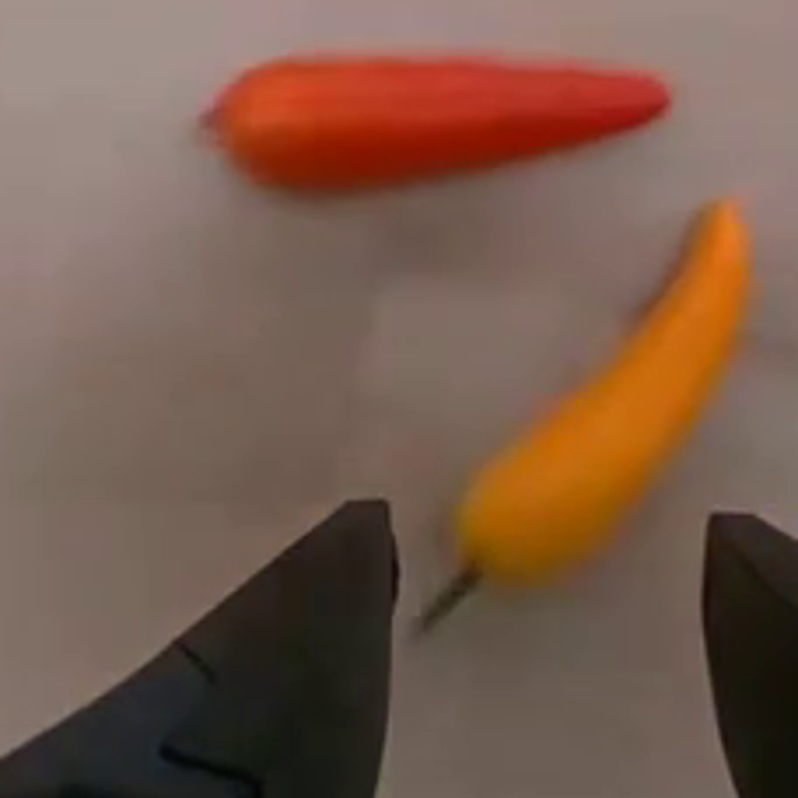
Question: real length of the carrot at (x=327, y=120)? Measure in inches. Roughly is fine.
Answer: 2 in.

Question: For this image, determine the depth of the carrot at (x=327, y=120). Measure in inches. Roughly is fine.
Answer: 5 in.

